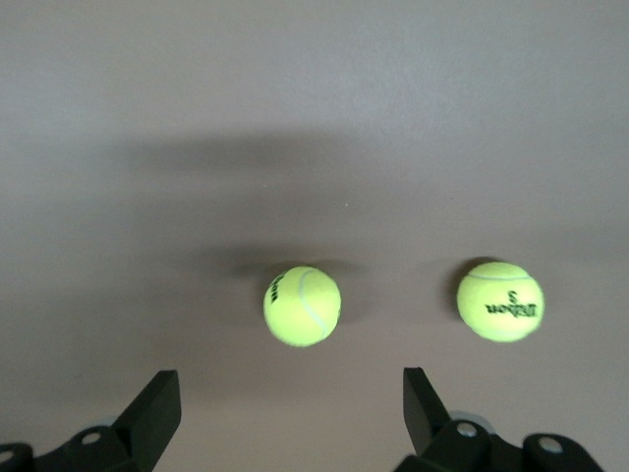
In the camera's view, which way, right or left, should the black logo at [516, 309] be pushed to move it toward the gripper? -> Left
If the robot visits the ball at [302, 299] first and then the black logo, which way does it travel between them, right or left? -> Right
